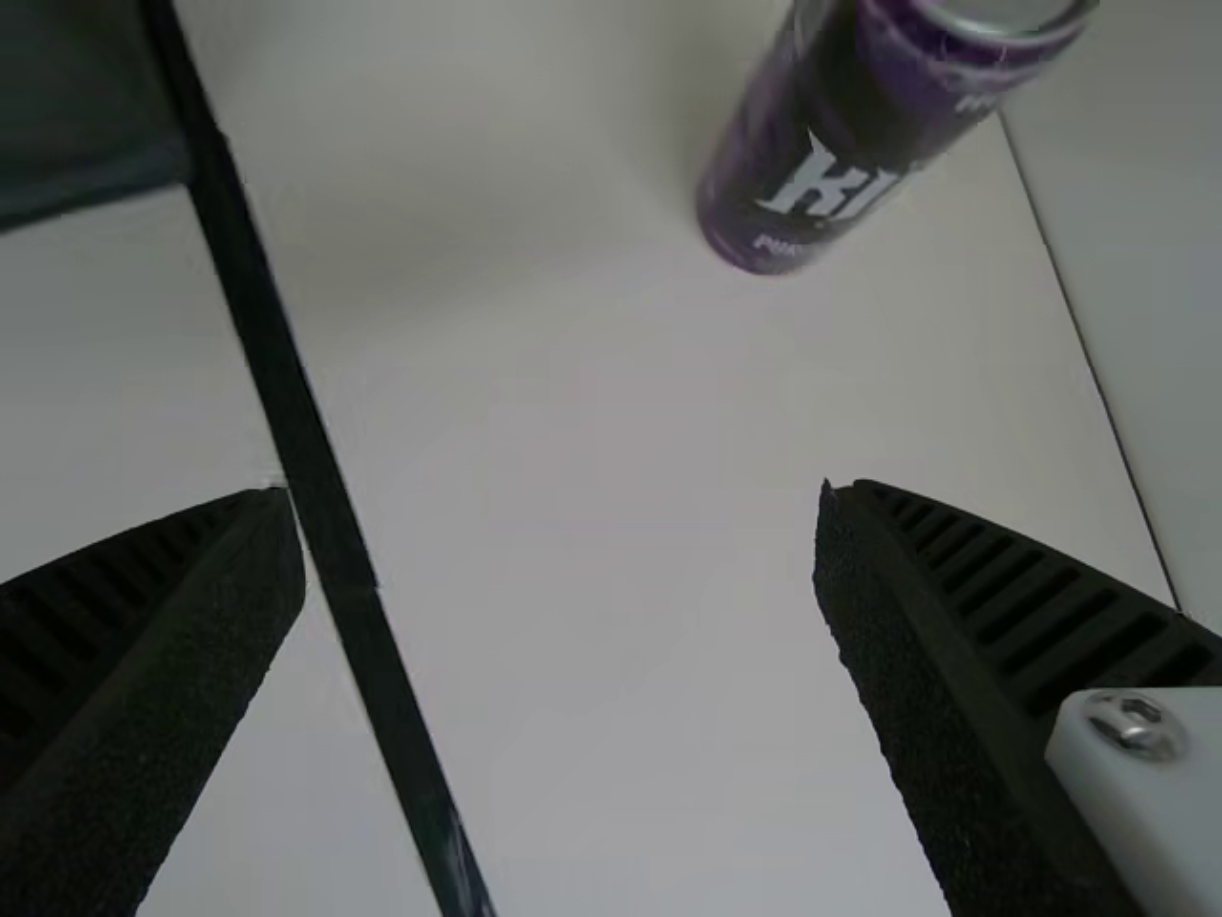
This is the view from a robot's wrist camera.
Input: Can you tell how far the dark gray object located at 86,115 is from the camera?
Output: 9.5 in.
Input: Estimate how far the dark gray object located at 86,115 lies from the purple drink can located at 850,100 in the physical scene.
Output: 9.3 in.
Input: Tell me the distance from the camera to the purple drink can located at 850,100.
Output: 7.1 in.
